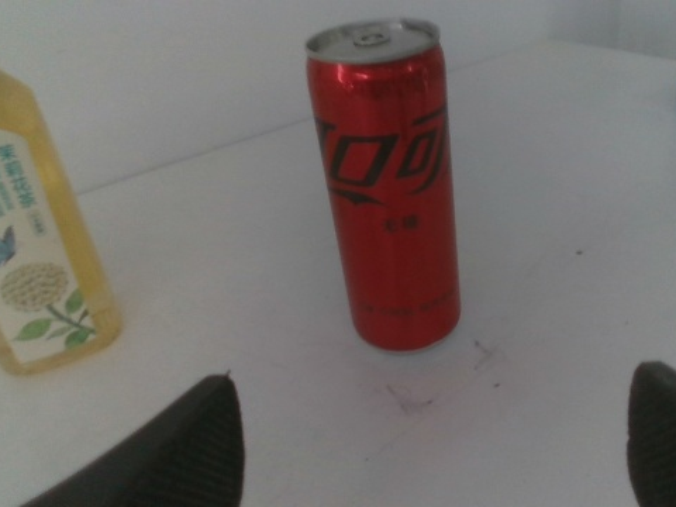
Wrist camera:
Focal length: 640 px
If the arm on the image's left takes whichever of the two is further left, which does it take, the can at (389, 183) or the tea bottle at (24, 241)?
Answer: the tea bottle
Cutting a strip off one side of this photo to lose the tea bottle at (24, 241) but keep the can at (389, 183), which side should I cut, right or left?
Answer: left
